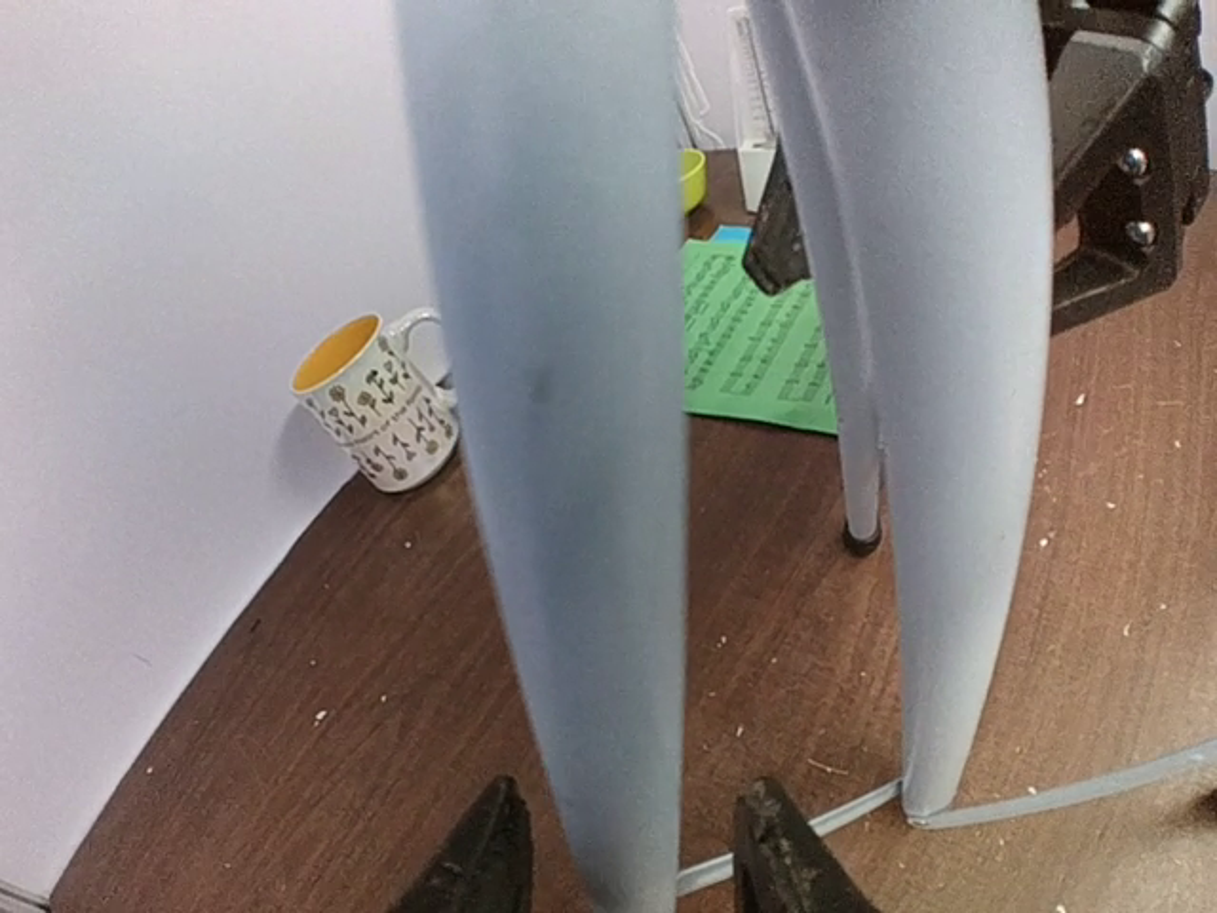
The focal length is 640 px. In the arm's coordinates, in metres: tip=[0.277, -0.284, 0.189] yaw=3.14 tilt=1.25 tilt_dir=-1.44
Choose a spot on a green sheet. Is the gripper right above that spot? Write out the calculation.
Green sheet: at (753, 347)
Spot straight below the gripper: (798, 911)
Error right in the image ≈ 0.029 m (as if seen from straight overhead; perspective puts the point's pixel left of the landing spot)
Error up in the image ≈ 0.351 m
Image right, in the arm's axes = (cos(yaw), sin(yaw)) = (cos(3.14), sin(3.14)) = (-1.000, 0.002)
Image up, in the arm's axes = (-sin(yaw), cos(yaw)) = (-0.002, -1.000)
Move = error right * image right + error up * image up = 0.029 * (-1.000, 0.002) + 0.351 * (-0.002, -1.000) = (-0.030, -0.351) m
Target = tip + move = (0.277, -0.284) + (-0.030, -0.351) = (0.247, -0.635) m
Distance to move = sqrt((-0.030)^2 + (-0.351)^2) = 0.352 m
Lined up (within 0.02 m)? 0.352 >= 0.02, so no
